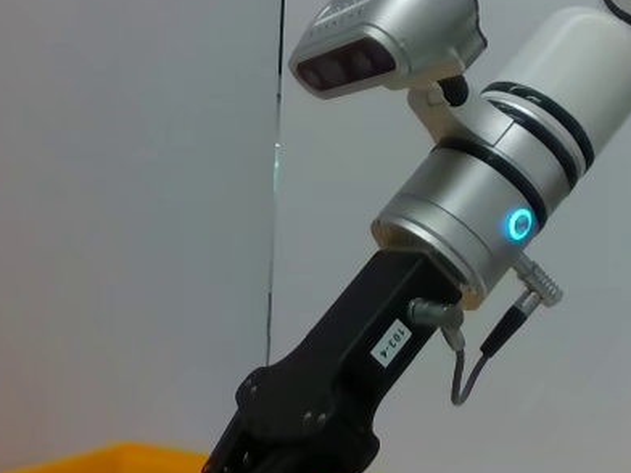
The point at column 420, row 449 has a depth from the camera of 86.4 centimeters.
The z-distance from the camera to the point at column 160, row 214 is 74.7 centimeters.
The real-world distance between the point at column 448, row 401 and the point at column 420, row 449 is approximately 5.0 centimeters.
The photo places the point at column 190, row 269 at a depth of 79.1 centimeters.
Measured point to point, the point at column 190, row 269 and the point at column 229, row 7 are 22.8 centimeters apart.
